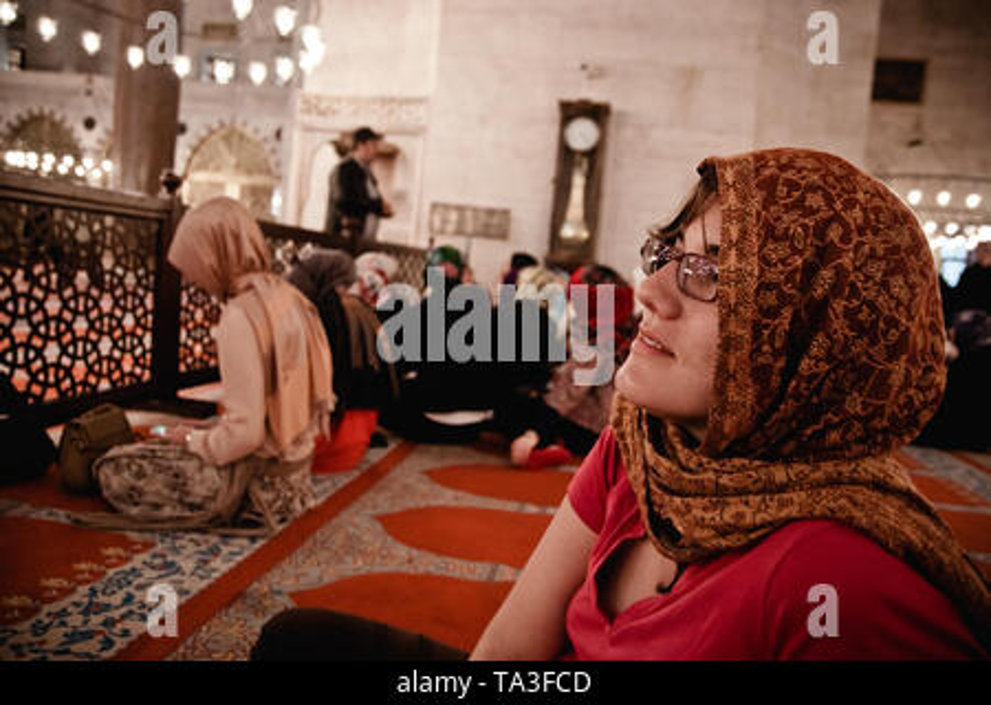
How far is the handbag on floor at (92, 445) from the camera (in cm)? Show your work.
Edges: (123, 409), (62, 485)
Actual size: about 35.8 cm
Apparent size = sqrt((123 - 62)^2 + (485 - 409)^2) = 97 px
Focal length: about 670 px
Distance from the camera = focal length * actual size / apparent size = 670 * 35.8 / 97 = 247.3 cm
